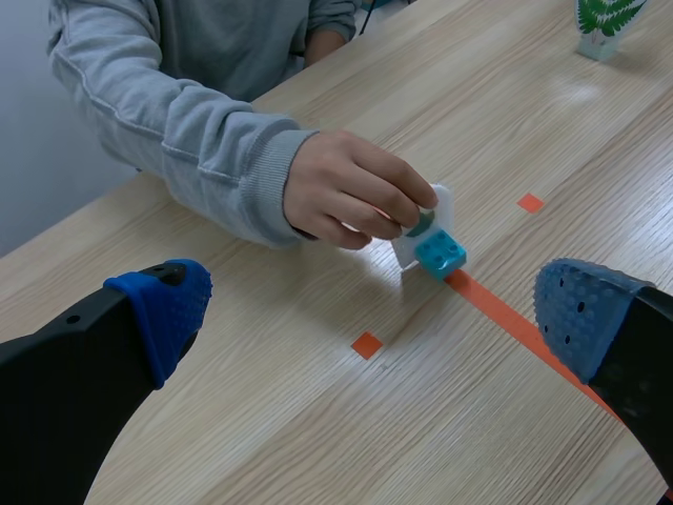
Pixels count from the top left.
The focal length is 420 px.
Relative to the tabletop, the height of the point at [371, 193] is twelve centimetres.
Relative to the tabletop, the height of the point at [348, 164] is thirteen centimetres.
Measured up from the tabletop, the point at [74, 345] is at twenty-eight centimetres.
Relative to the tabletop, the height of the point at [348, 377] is zero centimetres.
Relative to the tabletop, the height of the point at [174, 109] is fourteen centimetres.
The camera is thirty-three centimetres above the tabletop.
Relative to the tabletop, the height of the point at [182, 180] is ten centimetres.
